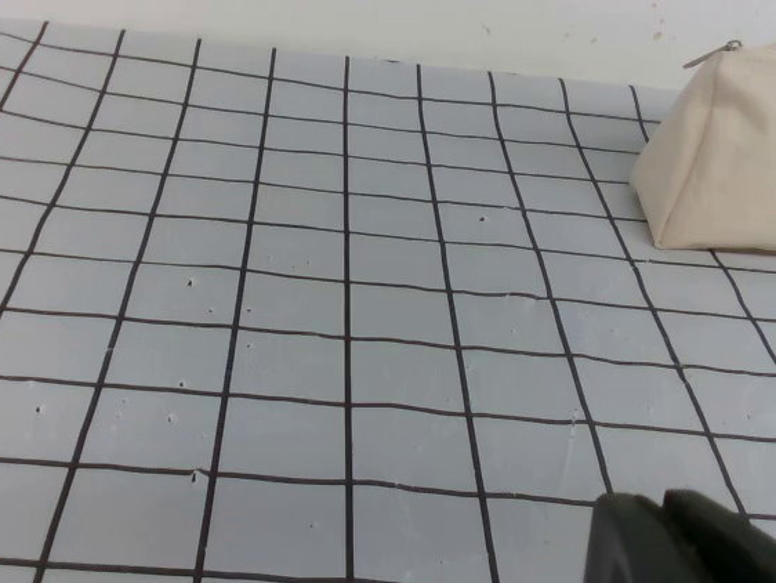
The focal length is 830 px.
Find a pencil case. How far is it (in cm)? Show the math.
Pixel: (714, 154)
Edge pixels: (702, 64), (702, 249)
Span in the image = 249 − 64 = 185 px
Physical span ≈ 10.9 cm
Distance from the camera = focal length × physical span ÷ span in the image = 830 × 10.9 ÷ 185 = 48.9 cm
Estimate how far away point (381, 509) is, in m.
0.352
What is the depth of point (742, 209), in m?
0.496
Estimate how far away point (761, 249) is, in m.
0.531
